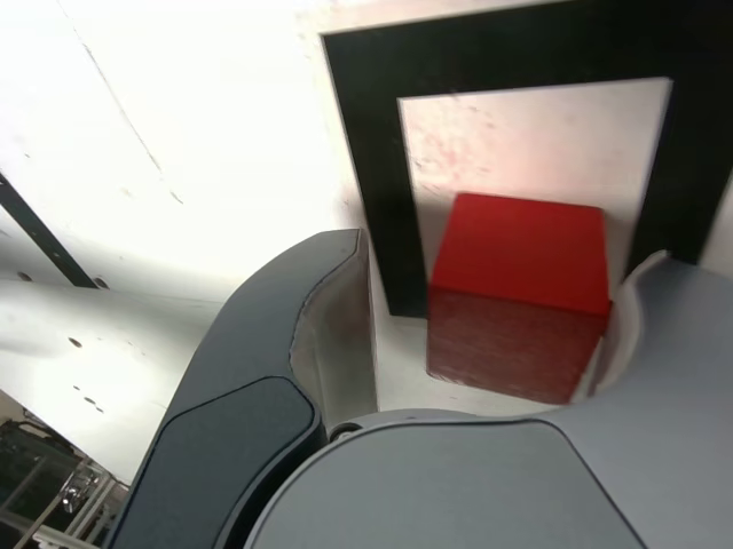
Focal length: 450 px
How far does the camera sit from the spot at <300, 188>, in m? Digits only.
0.150
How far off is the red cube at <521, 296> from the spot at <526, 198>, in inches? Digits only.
1.5
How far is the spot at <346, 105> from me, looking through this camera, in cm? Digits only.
12.4
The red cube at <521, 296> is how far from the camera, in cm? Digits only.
10.1
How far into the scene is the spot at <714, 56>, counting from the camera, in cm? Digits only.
9.1
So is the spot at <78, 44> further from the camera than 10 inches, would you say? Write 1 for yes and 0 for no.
0
